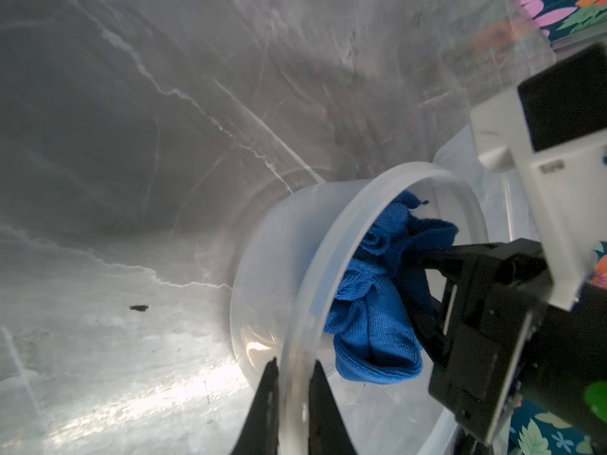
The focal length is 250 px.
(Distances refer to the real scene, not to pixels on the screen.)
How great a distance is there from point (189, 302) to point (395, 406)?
0.235 meters

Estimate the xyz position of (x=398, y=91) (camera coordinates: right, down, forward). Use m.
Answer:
(0.080, -0.108, 0.218)

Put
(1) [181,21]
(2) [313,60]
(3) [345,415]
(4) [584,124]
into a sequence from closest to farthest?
(4) [584,124], (1) [181,21], (2) [313,60], (3) [345,415]

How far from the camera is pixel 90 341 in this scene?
116 mm

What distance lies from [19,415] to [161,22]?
0.176 metres

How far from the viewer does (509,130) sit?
0.105m

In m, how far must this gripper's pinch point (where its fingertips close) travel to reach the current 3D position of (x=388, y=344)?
0.061

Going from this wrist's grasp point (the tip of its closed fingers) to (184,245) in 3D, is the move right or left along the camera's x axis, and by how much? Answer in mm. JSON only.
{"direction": "left", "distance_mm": 62}

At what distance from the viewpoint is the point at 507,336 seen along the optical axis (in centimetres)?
9.8

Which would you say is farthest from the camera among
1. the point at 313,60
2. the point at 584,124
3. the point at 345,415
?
the point at 345,415

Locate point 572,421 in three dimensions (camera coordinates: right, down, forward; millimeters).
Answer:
(98, 66, 94)

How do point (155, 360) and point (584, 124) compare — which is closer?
point (584, 124)

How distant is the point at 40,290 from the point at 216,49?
0.134 metres

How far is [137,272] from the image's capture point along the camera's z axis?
0.124 m

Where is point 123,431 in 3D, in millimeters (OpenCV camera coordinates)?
(-92, 97, 126)

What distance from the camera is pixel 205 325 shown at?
145 mm

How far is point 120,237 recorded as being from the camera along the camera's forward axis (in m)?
0.119

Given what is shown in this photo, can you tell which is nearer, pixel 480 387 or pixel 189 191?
pixel 480 387

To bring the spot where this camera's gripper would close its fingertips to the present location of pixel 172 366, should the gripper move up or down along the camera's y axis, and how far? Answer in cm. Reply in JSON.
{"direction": "down", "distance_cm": 2.0}

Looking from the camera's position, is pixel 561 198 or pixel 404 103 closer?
pixel 561 198

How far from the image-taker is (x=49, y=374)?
0.109m

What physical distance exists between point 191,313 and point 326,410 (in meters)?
0.099

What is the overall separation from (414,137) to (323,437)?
236mm

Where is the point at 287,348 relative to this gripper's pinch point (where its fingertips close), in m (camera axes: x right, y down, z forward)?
(-0.003, -0.014, -0.013)

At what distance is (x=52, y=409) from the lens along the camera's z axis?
0.361 ft

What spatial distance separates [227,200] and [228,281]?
4.5 cm

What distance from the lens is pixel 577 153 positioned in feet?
0.299
